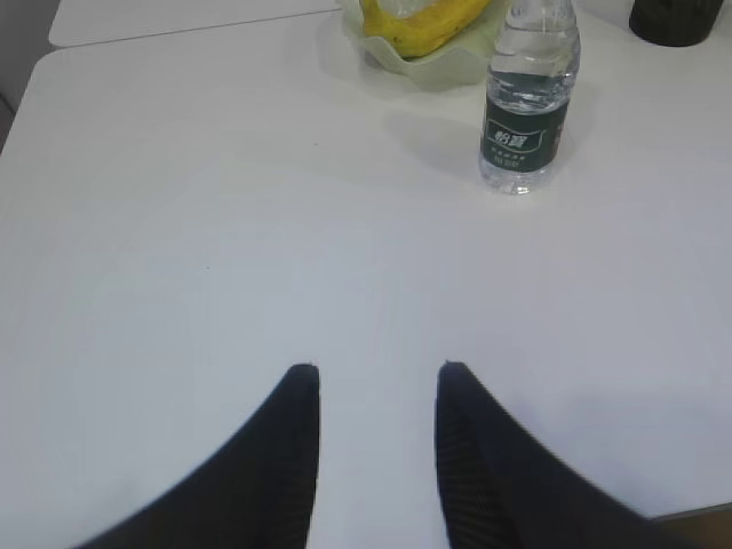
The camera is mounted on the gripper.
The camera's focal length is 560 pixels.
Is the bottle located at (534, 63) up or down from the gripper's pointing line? up
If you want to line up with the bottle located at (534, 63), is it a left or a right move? right
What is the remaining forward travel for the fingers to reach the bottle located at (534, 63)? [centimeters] 28.8 centimeters
